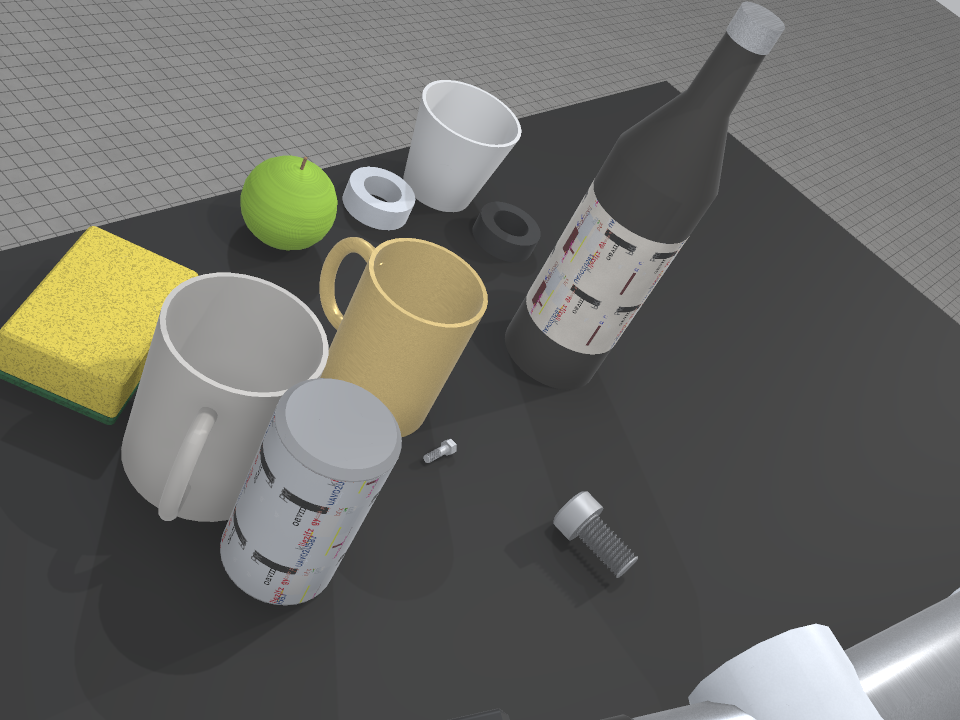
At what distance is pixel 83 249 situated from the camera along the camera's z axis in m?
0.68

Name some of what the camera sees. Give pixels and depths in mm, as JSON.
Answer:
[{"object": "sponge", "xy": [90, 325], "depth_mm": 641}, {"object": "bolt", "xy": [440, 451], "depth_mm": 728}]

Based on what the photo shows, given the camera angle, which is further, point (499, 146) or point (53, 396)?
point (499, 146)

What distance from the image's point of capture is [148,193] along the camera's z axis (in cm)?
186.5

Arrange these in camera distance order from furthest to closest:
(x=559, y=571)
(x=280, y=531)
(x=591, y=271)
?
(x=591, y=271) > (x=559, y=571) > (x=280, y=531)

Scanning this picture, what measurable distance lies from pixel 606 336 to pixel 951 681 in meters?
0.38

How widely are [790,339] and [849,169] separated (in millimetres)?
2279

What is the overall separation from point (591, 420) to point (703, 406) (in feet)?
0.39

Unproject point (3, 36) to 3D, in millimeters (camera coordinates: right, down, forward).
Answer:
(-862, -585, 2001)

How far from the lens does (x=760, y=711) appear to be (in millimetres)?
441

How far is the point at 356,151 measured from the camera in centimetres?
219.6

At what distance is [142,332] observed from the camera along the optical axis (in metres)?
0.65

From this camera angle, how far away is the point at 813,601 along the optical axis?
0.78 m

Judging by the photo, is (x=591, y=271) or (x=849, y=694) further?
(x=591, y=271)

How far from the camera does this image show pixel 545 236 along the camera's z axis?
96.6 centimetres

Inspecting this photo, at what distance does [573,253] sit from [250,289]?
24.5 cm

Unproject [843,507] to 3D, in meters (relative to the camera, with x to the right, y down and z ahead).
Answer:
(0.286, 0.116, 0.870)

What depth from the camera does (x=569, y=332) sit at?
0.79 metres
